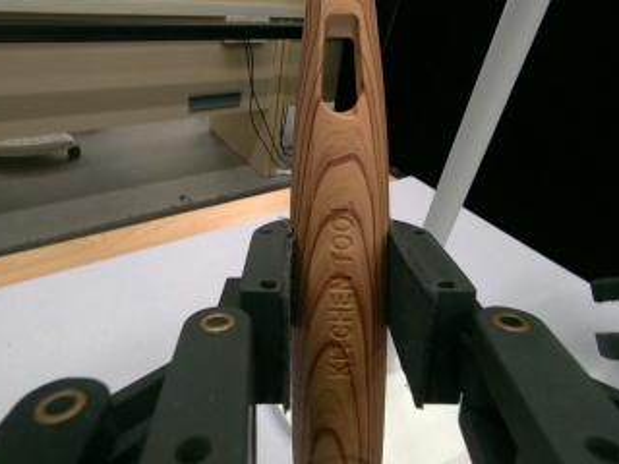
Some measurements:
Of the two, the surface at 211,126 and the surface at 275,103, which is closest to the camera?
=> surface at 275,103
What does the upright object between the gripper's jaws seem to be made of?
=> Wood, or wood-look material
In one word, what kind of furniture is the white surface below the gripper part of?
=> Table
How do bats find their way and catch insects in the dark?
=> Many bats make high-pitched calls and listen for the echoes, which is called echolocation.
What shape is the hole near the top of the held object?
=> A long, narrow slot
